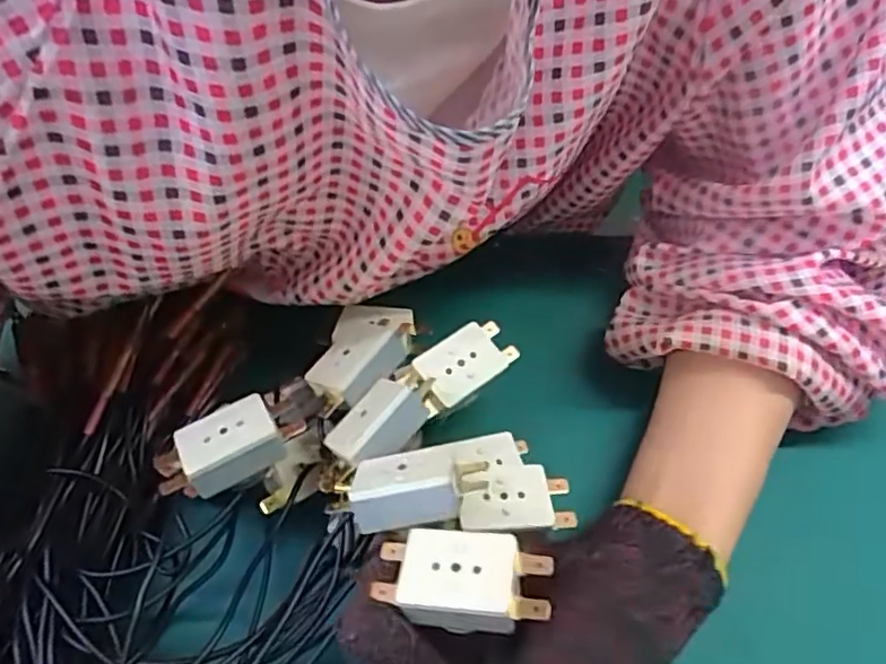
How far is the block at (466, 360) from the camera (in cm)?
30.6
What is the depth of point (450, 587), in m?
0.22
